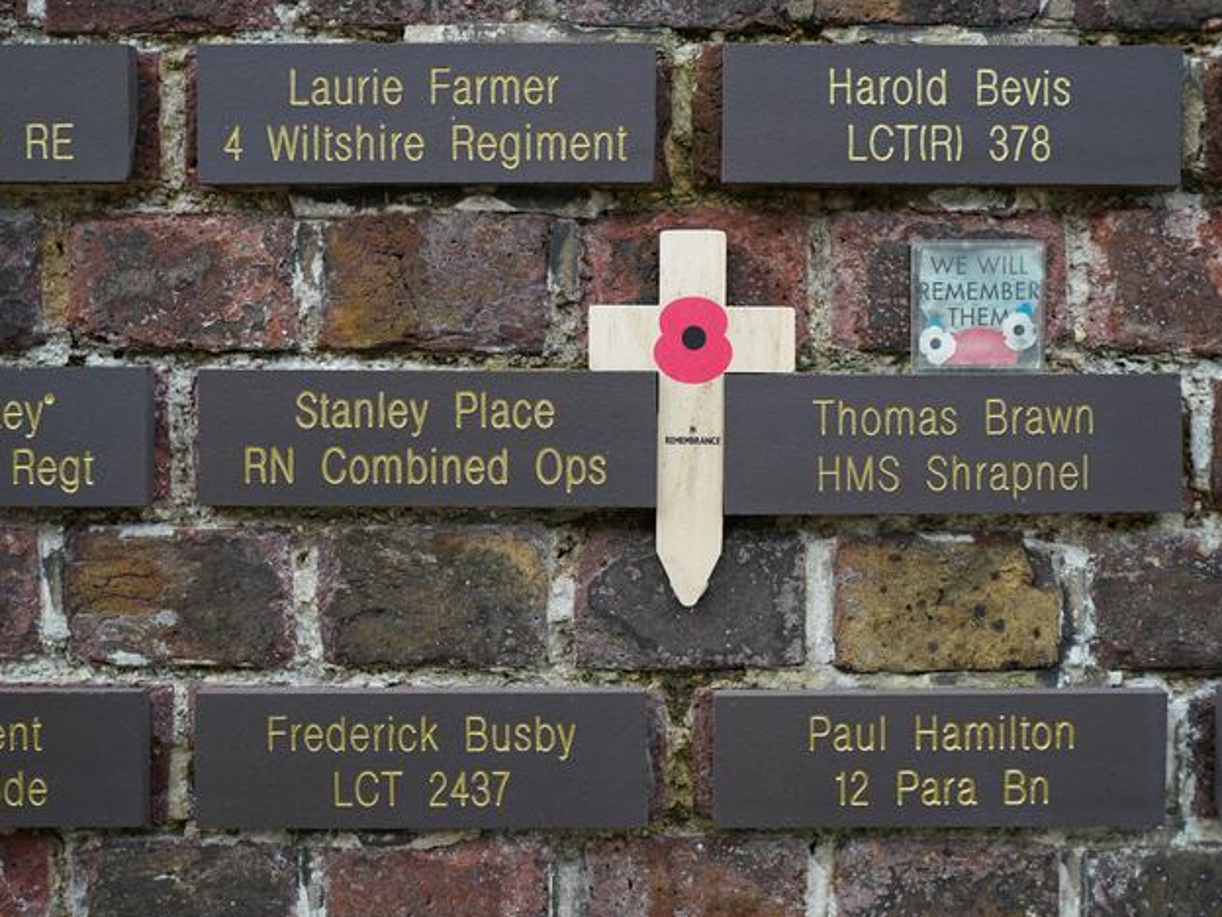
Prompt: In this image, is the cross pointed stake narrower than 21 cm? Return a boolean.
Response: true

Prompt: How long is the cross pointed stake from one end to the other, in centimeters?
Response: About 16.2 cm.

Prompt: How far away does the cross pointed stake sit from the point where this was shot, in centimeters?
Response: Roughly 77.9 cm from the viewpoint.

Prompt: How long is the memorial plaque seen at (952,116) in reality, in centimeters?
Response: It's about 19.7 cm long.

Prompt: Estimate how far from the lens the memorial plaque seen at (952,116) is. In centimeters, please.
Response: Maybe 77.5 cm.

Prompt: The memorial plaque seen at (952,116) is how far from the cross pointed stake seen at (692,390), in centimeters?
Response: The distance is about 16.4 cm.

